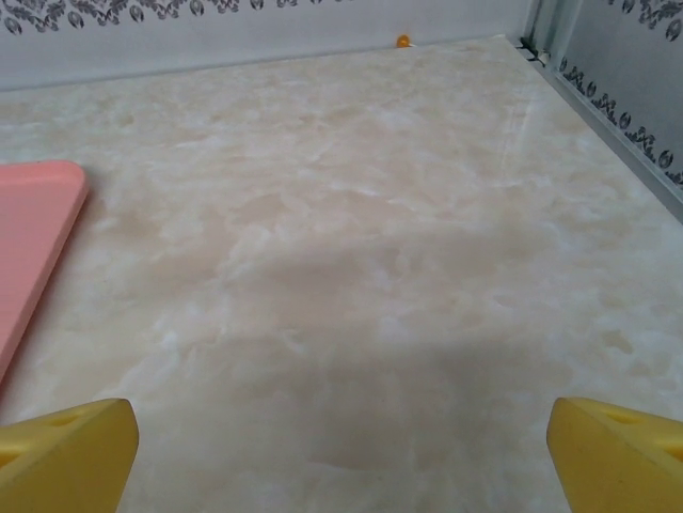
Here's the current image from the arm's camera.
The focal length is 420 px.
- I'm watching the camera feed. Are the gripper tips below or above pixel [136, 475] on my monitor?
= Above
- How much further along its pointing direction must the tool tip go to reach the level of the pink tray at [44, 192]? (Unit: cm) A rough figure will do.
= 22
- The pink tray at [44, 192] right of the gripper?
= No
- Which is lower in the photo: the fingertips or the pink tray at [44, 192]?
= The fingertips
